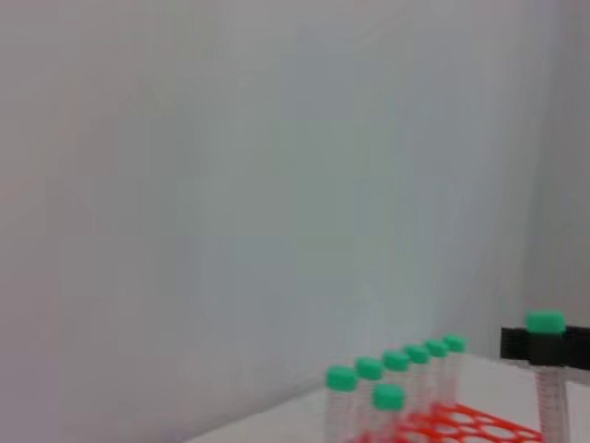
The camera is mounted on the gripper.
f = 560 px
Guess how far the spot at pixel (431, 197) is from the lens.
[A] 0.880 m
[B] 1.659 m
A
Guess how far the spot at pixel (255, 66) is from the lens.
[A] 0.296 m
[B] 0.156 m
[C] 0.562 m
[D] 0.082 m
C
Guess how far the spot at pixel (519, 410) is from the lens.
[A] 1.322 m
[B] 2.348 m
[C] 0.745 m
C
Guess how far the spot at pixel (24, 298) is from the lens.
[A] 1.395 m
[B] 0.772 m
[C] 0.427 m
C
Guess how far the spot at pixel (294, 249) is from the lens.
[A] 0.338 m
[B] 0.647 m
B
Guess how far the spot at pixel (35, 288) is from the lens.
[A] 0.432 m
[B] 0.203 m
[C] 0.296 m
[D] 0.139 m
A
